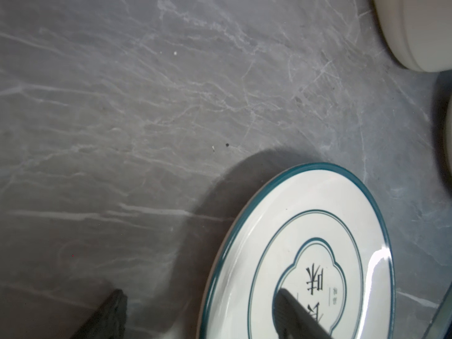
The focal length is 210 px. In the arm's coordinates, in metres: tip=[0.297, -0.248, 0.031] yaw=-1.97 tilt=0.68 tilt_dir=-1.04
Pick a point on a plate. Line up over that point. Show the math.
Plate: at (306, 241)
Spot straight below the gripper: (182, 287)
Error right in the picture ≈ 0.088 m
Error up in the picture ≈ 0.017 m
Picture right, in the arm's axes = (cos(yaw), sin(yaw)) = (cos(-1.97), sin(-1.97)) = (-0.389, -0.921)
Picture up, in the arm's axes = (-sin(yaw), cos(yaw)) = (0.921, -0.389)
Move = error right × picture right + error up × picture up = 0.088 × (-0.389, -0.921) + 0.017 × (0.921, -0.389) = (-0.019, -0.088) m
Goal = tip + move = (0.297, -0.248) + (-0.019, -0.088) = (0.278, -0.336) m
Distance to move = √((-0.019)² + (-0.088)²) = 0.090 m
Lined up before the move (within 0.02 m)? 0.090 ≥ 0.02, so no
